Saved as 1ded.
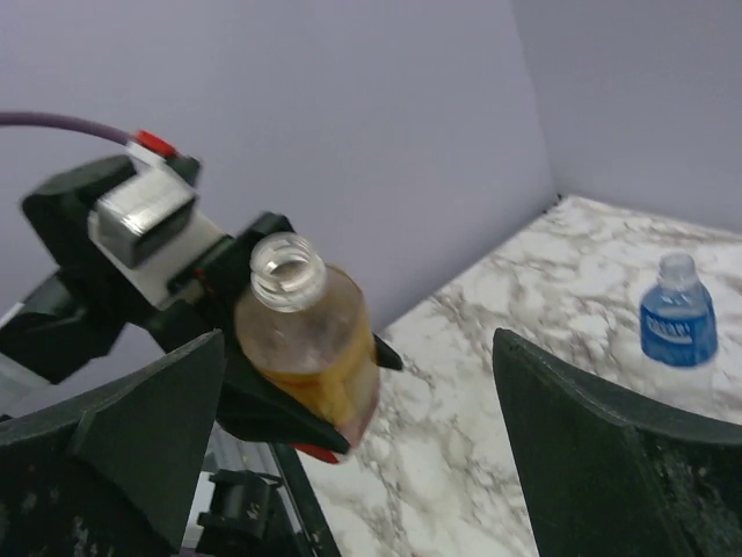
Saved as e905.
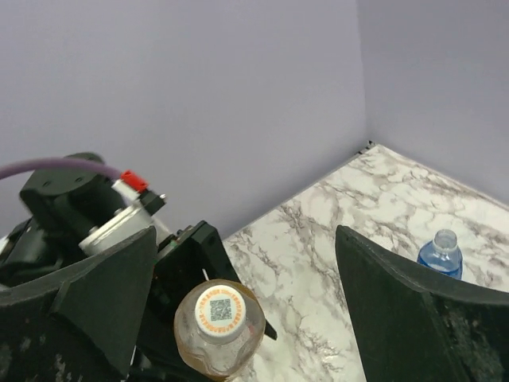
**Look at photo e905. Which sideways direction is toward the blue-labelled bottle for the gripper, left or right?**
Right.

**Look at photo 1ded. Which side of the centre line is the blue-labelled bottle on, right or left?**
Right.

